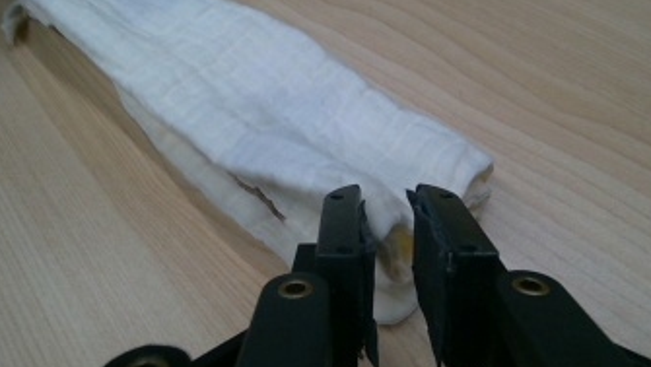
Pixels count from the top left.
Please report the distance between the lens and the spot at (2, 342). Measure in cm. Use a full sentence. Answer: From the look of it, the spot at (2, 342) is 15.2 centimetres from the camera.
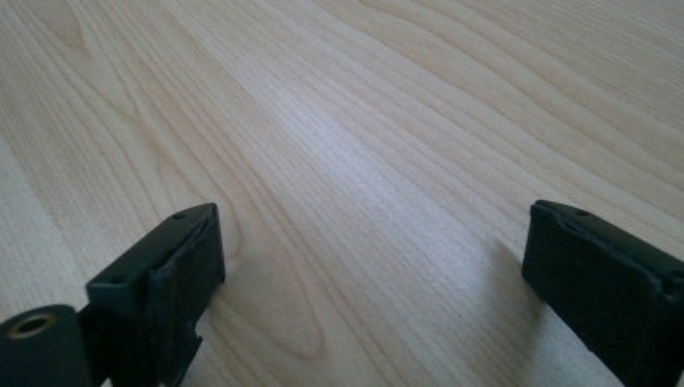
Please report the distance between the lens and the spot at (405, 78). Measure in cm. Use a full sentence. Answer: From the look of it, the spot at (405, 78) is 13.5 centimetres from the camera.
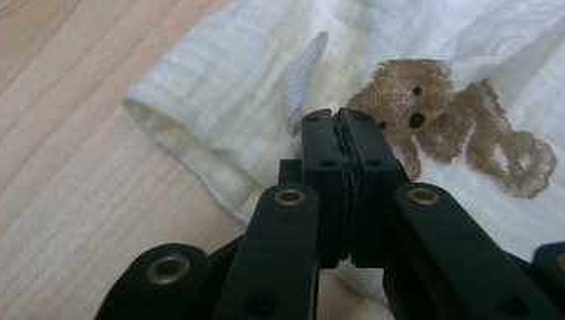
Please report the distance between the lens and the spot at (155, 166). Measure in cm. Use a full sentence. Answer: From the look of it, the spot at (155, 166) is 11.4 centimetres from the camera.
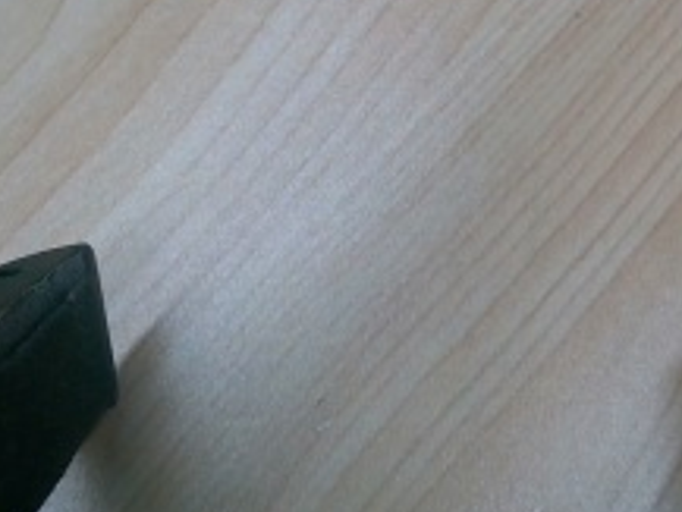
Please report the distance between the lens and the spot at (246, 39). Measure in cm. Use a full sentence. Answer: From the look of it, the spot at (246, 39) is 12.2 centimetres from the camera.
